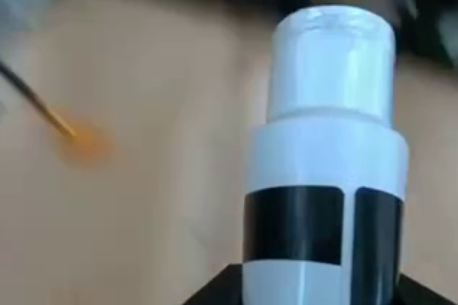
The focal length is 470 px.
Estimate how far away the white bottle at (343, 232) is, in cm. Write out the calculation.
Real size ≈ 2.8 cm
Opposite edges: (244, 227), (398, 235)
Apparent size = sqrt((398 - 244)^2 + (235 - 227)^2) = 154 px
Depth = focal length * real size / apparent size = 470 * 2.8 / 154 = 8.5 cm
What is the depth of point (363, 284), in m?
0.080
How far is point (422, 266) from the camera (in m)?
0.282
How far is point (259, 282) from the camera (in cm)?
8.4
